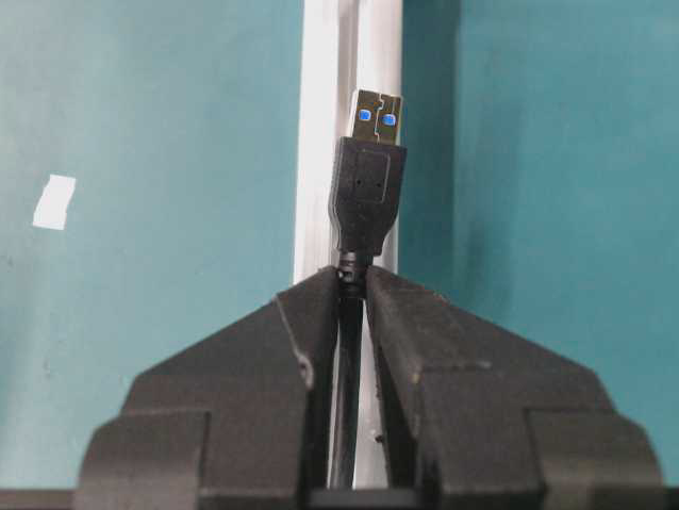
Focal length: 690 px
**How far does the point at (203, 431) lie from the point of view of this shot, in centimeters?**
about 7.1 cm

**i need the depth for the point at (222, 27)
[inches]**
about 9.3 in

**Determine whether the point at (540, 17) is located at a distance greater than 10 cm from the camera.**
yes

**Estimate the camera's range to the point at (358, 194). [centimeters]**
about 15.8 cm

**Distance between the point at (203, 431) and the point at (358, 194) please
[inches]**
about 3.7 in

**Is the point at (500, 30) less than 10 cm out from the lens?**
no

